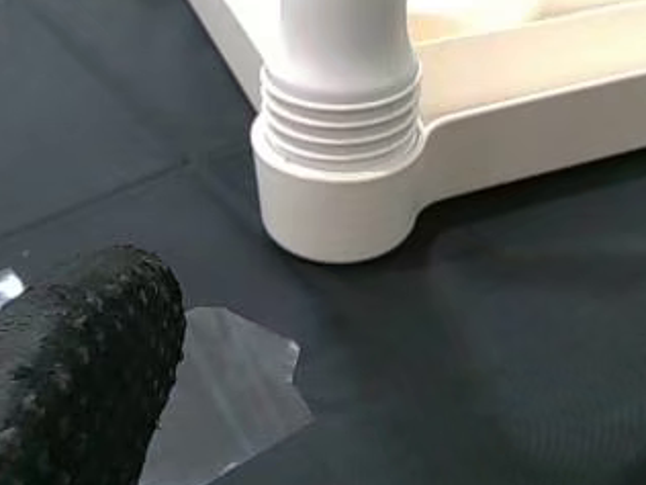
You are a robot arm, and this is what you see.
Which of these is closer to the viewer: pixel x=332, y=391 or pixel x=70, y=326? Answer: Looks like pixel x=70, y=326.
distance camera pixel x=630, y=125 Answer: Its depth is about 0.284 metres.
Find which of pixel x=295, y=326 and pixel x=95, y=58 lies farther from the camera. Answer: Pixel x=95, y=58 is further away.
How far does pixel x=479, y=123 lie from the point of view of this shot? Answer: The depth is 0.260 metres.
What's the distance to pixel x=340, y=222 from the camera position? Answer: The camera is 0.249 metres from pixel x=340, y=222.
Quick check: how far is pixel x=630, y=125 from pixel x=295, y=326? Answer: It's about 0.141 metres.
